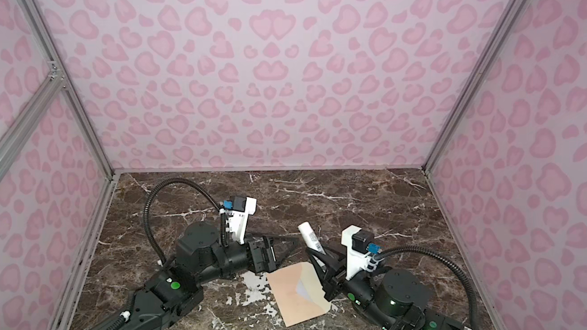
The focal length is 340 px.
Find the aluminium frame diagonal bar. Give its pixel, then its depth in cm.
(41, 99), 85.4 cm
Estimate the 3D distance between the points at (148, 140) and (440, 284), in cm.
102.1
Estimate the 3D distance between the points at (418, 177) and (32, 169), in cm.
121.8
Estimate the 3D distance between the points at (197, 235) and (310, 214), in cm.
61.7
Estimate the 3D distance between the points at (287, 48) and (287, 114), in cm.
21.6
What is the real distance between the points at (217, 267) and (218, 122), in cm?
63.7
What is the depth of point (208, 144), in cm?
118.9
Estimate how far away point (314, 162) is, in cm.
125.7
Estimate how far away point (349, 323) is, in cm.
87.4
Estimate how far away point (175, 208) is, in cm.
112.9
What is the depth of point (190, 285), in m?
0.591
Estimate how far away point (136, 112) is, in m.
1.087
